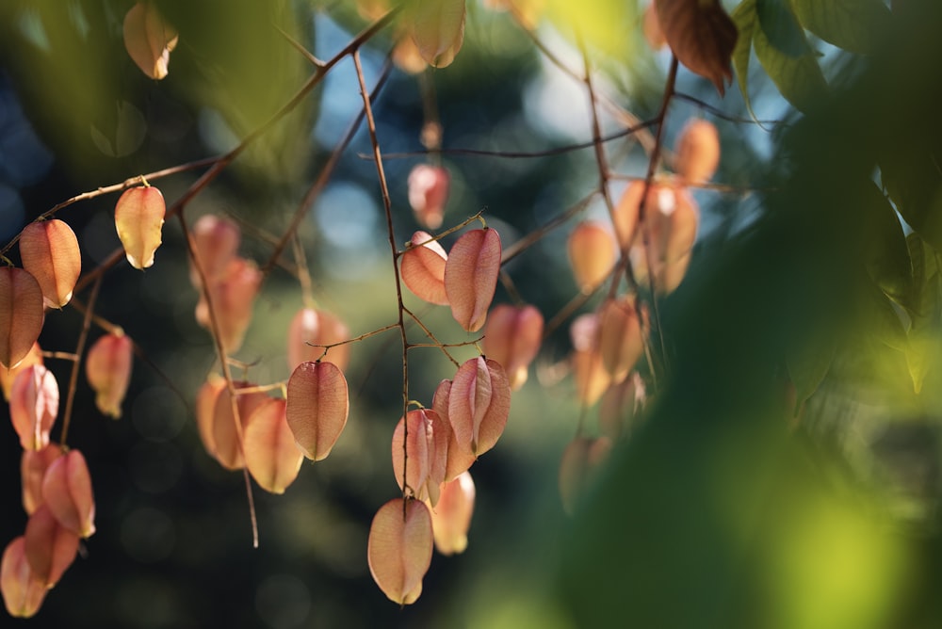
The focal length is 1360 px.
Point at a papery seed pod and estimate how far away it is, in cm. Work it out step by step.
Location: (400, 548)
Endpoints: (397, 603), (403, 498)
Span in the image = √((403 − 397)² + (603 − 498)²) = 105 px
Physical span ≈ 4.7 cm
Depth = focal length × physical span ÷ span in the image = 1360 × 4.7 ÷ 105 = 60.9 cm
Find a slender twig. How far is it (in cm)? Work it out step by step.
Location: (395, 272)
Endpoints: (357, 50), (402, 513)
Span in the image = √((402 − 357)² + (513 − 50)²) = 465 px
Physical span ≈ 22.0 cm
Depth = focal length × physical span ÷ span in the image = 1360 × 22.0 ÷ 465 = 64.3 cm
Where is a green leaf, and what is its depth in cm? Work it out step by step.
Location: (791, 72)
Endpoints: (753, 37), (819, 100)
Span in the image = √((819 − 753)² + (100 − 37)²) = 91 px
Physical span ≈ 3.7 cm
Depth = focal length × physical span ÷ span in the image = 1360 × 3.7 ÷ 91 = 55.3 cm
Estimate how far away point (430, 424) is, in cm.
61.4
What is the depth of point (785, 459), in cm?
31.8
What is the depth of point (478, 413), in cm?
60.1
